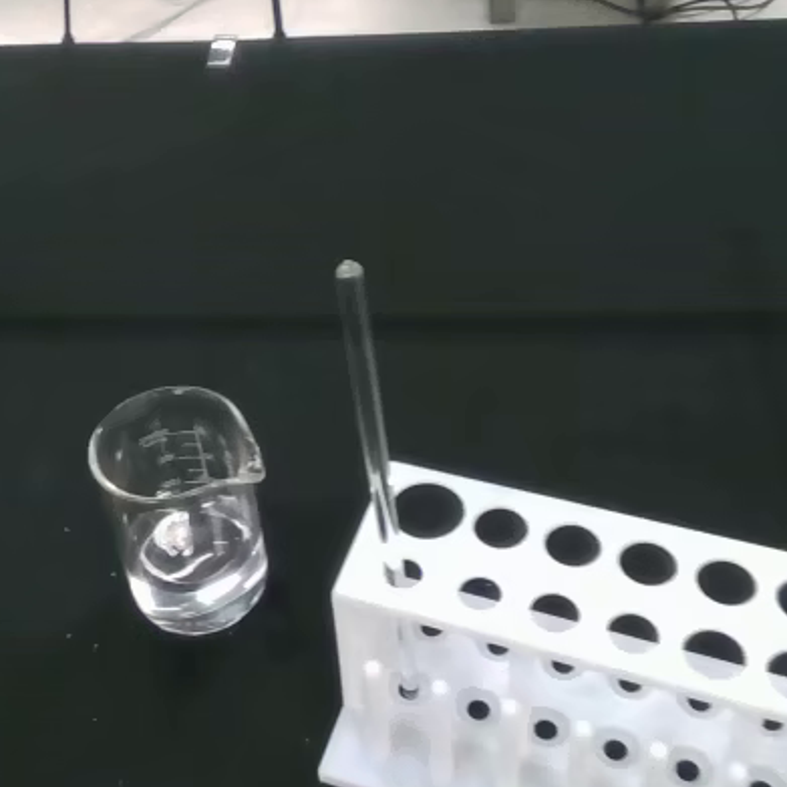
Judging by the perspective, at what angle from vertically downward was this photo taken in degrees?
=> 45
